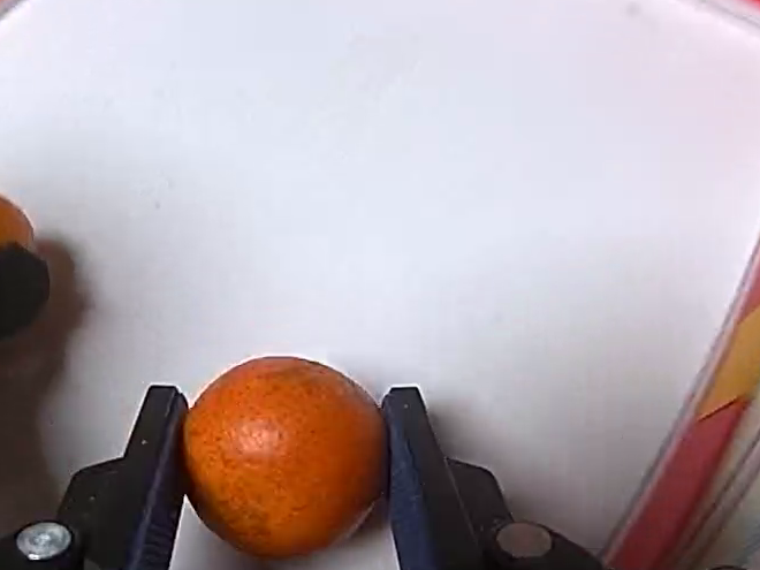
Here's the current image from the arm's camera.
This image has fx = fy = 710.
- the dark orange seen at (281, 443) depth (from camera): 4 inches
